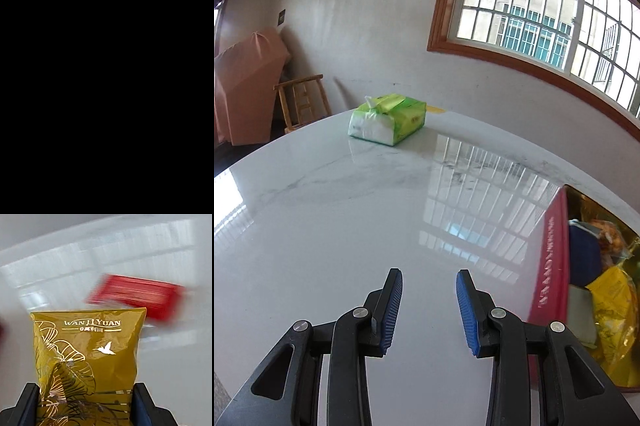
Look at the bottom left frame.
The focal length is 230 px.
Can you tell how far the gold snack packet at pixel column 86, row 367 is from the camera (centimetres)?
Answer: It's about 10.5 cm away.
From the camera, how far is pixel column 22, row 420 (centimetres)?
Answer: 8.0 cm or so.
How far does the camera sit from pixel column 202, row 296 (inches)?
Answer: 10.1 in or so.
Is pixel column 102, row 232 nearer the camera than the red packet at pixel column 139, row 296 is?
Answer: Nope.
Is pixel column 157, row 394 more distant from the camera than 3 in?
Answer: Yep.
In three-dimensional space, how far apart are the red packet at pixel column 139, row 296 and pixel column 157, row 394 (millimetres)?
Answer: Around 116 mm, point to point.
